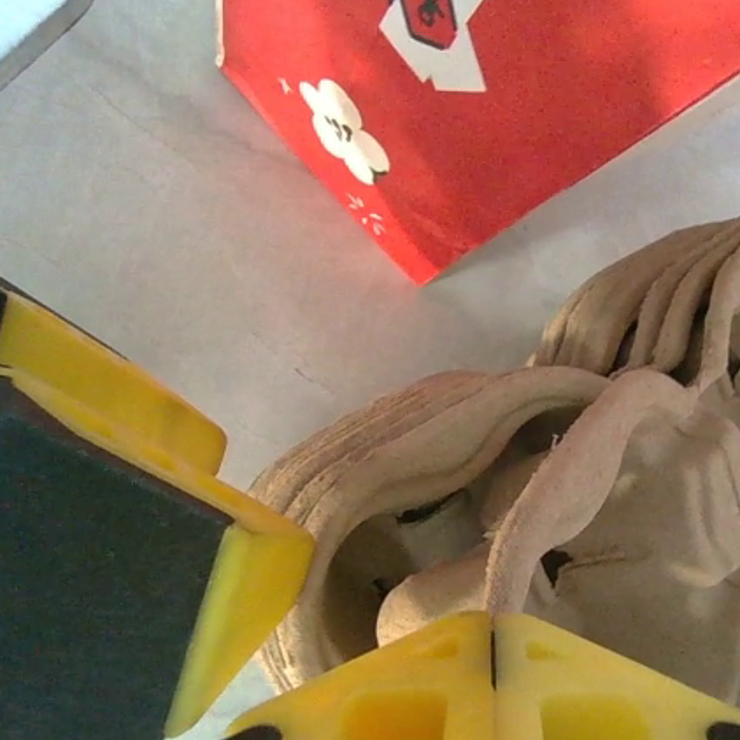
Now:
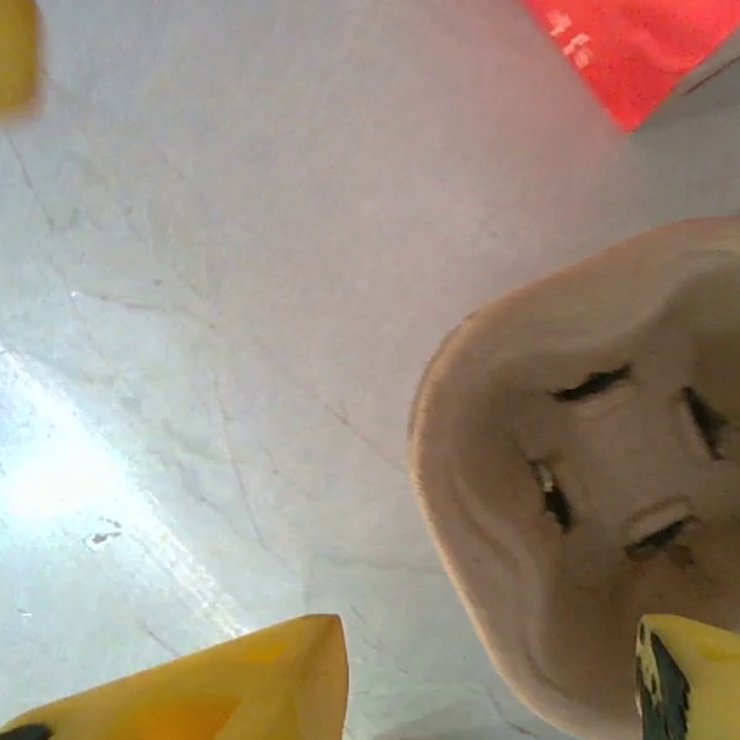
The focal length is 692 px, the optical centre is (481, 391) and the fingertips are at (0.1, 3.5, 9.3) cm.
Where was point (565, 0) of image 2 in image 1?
[360, 187]
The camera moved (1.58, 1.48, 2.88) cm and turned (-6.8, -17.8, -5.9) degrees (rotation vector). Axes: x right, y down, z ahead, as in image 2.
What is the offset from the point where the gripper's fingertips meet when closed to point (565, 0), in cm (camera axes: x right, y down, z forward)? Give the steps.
Match in image 1: (360, 187)
Lens distortion: small
Corrected for the turn = (360, 187) rotated by (6.8, 17.8, 5.9) degrees = (603, 93)
Shift in y = 93 - 0 = 93 px
Pixels from centre = 93 - 391 = -298 px
Depth = (focal length * move down - pixels from centre * move ahead) / shift = (692 * 1.48 - (-298) * 2.88) / 93 = (1024.16 - (-858.24)) / 93 = 1882.4 / 93 = 20.2 cm
Right of the camera = (x - centre x) * depth / focal length = (565 - 481) * 20.2 / 692 = 2.5 cm
Down from the camera = (y - centre y) * depth / focal length = (0 - 391) * 20.2 / 692 = -11.4 cm
From the fingertips = (right, down, depth) - fingertips = (2.5, -11.4, 20.2) - (0.1, 3.5, 9.3) = (2.4, -14.9, 10.9) cm
If I closed now, would that point be between the fingertips? no
